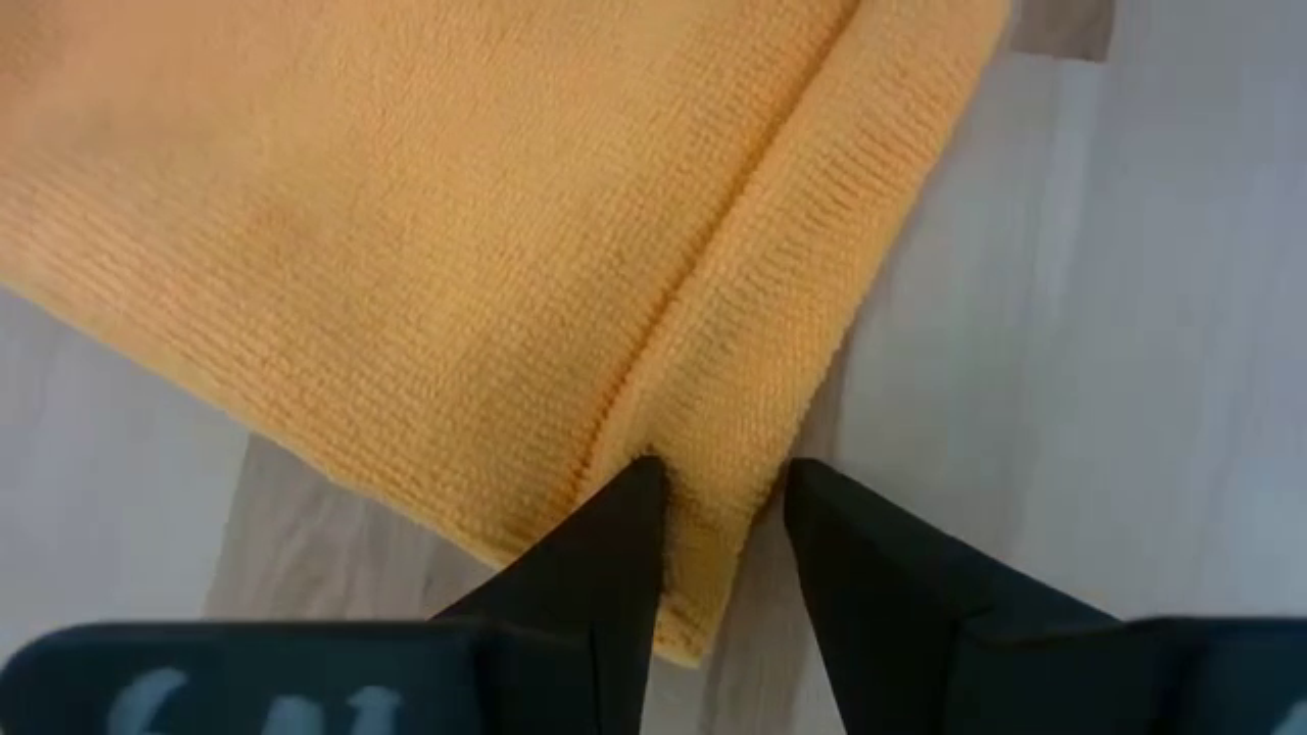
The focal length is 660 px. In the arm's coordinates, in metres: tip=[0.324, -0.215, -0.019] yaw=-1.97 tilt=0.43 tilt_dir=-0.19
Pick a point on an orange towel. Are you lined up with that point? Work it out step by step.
Orange towel: pixel (719, 442)
Where the gripper would land: (720, 490)
Gap right in the image ≈ 0.000 m
Gap up in the image ≈ 0.008 m
Image right, in the arm's axes = (cos(yaw), sin(yaw)) = (cos(-1.97), sin(-1.97)) = (-0.389, -0.921)
Image up, in the arm's axes = (-sin(yaw), cos(yaw)) = (0.921, -0.389)
Move = gap right × image right + gap up × image up = 0.000 × (-0.389, -0.921) + 0.008 × (0.921, -0.389) = (0.007, -0.003) m
New position = tip + move = (0.324, -0.215) + (0.007, -0.003) = (0.331, -0.218) m
Distance to move = √(0.007² + (-0.003)²) = 0.008 m
Lined up (within 0.02 m)? 0.008 < 0.02, so yes
